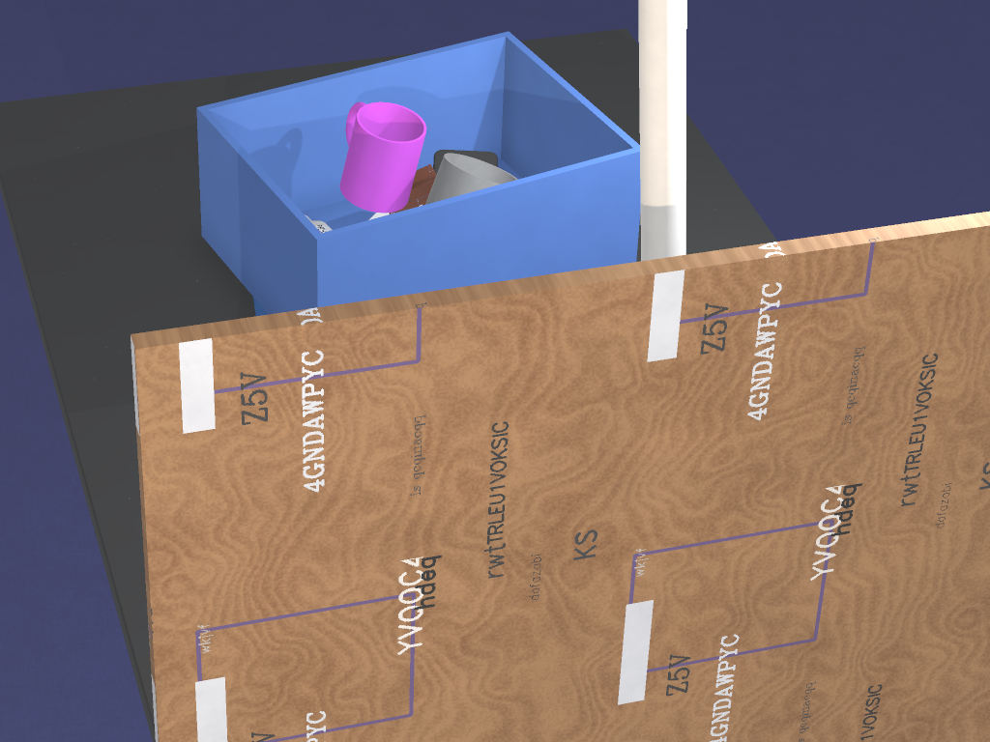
<question>Say the depth of the spot at (x=453, y=220). Use a full sentence.</question>
<answer>The distance between the camera and the spot at (x=453, y=220) comes out to 269 centimeters.</answer>
<question>Given the spot at (x=493, y=364) and the spot at (x=581, y=163), return the one closer to the camera. Use a full sentence.</question>
<answer>Of the spot at (x=493, y=364) and the spot at (x=581, y=163), nearest the camera position is the spot at (x=493, y=364).</answer>
<question>Give the depth of the mug @ (x=381, y=156) relative to the camera. Use a full sentence.</question>
<answer>Looking through the camera, the mug @ (x=381, y=156) is about 277 centimeters away.</answer>
<question>How far away from the viewer does the spot at (x=490, y=59) sit? Use a full sentence.</question>
<answer>The image puts the spot at (x=490, y=59) at a depth of 298 centimeters.</answer>
<question>Which is at a greater distance from the camera, the spot at (x=742, y=639) or the spot at (x=258, y=274)? Use a full sentence.</question>
<answer>From the camera's viewpoint, the farther of the spot at (x=742, y=639) and the spot at (x=258, y=274) is the spot at (x=258, y=274).</answer>
